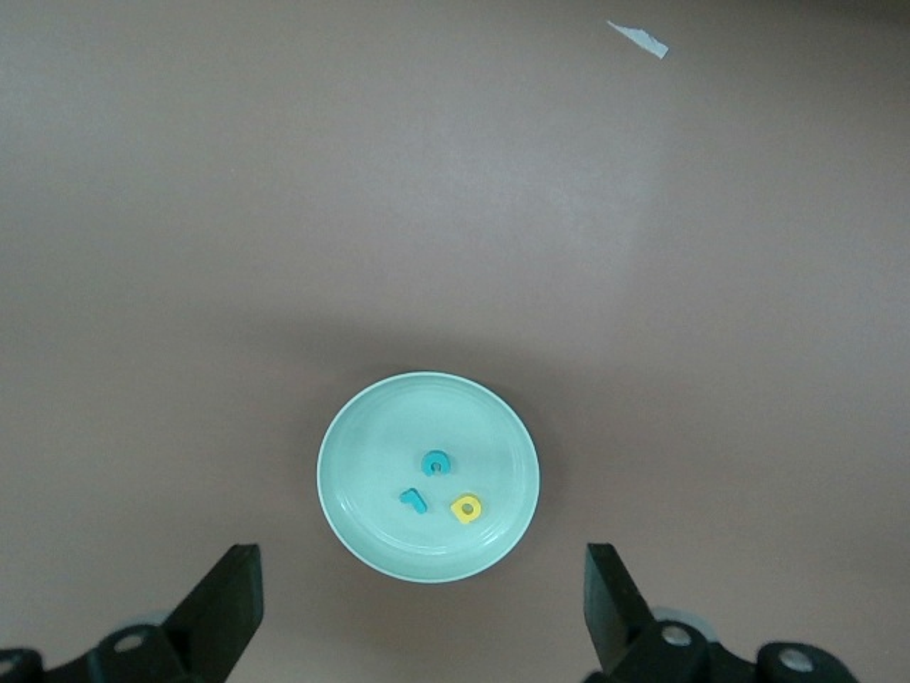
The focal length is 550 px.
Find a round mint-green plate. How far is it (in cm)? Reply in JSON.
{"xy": [408, 419], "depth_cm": 50.2}
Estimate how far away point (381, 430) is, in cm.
50.4
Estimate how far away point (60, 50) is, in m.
0.46
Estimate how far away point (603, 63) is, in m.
0.45
